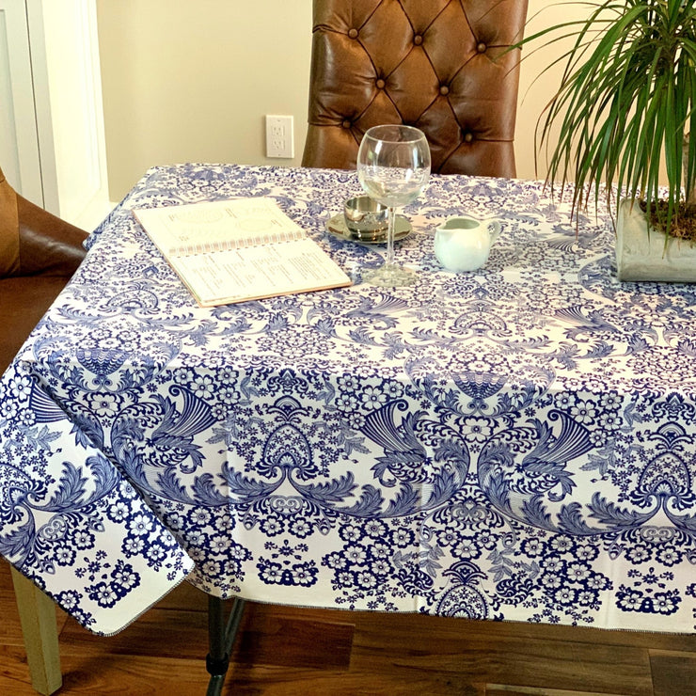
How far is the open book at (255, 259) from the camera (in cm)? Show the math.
Edges: (134, 211), (349, 285)
Physical span ≈ 31.6 cm
Apparent span = √((349 − 134)² + (285 − 211)²) = 227 px
Focal length ≈ 950 px
Distance from the camera = focal length × physical span / apparent span = 950 × 31.6 / 227 = 132.2 cm
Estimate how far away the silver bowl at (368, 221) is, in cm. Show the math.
Edges: (365, 194), (365, 241)
Physical span ≈ 6.9 cm
Apparent span = 241 − 194 = 47 px
Distance from the camera = focal length × physical span / apparent span = 950 × 6.9 / 47 = 139.5 cm
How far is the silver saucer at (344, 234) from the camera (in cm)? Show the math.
Edges: (325, 226), (412, 229)
Physical span ≈ 12.8 cm
Apparent span = √((412 − 325)² + (229 − 226)²) = 87 px
Distance from the camera = focal length × physical span / apparent span = 950 × 12.8 / 87 = 139.8 cm
